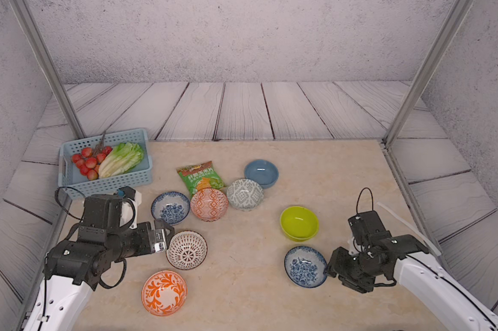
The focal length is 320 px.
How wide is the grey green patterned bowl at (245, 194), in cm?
12.1
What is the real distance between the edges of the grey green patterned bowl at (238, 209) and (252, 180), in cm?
10.6
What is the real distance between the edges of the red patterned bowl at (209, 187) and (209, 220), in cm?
10.4
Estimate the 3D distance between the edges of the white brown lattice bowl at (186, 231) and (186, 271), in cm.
10.9
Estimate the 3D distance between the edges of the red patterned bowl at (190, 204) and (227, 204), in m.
0.12
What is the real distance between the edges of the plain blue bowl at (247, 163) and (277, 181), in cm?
11.7
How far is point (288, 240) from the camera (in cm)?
94.8
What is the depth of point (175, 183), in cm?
111.1
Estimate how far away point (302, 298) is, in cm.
85.4
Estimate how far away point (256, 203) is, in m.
1.04
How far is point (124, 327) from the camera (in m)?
0.82
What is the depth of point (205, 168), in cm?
110.2
